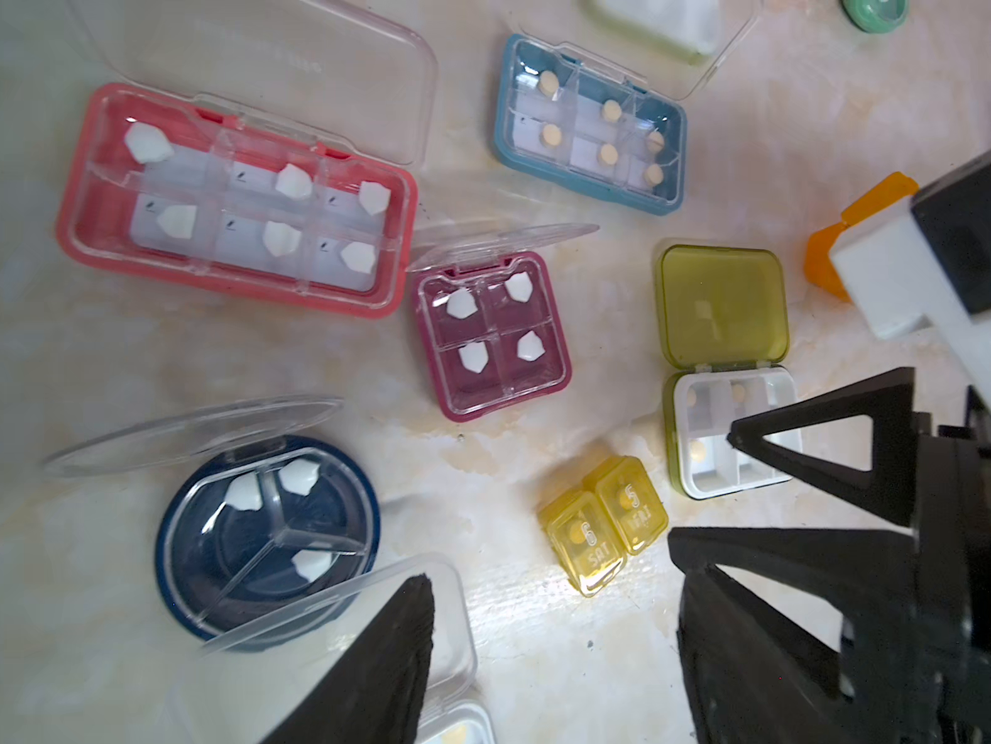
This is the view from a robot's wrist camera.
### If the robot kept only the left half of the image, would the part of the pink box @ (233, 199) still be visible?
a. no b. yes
b

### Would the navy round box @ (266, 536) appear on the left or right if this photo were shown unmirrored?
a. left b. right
a

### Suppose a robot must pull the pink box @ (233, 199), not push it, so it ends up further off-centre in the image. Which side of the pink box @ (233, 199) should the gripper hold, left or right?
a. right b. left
b

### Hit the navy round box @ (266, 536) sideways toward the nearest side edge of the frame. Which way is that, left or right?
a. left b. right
a

